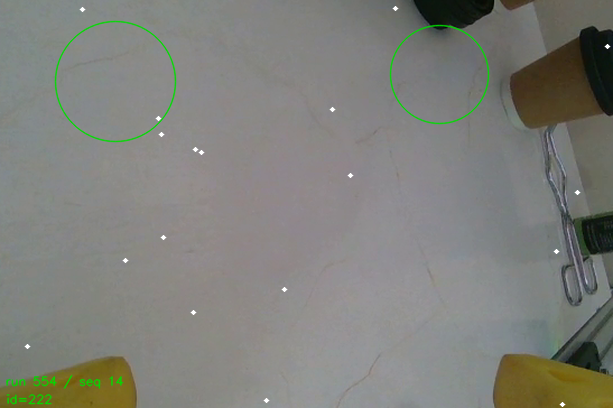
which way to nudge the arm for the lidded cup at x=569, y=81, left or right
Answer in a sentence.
I'd say right.
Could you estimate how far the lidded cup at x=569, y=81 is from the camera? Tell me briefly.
Maybe 41.8 centimeters.
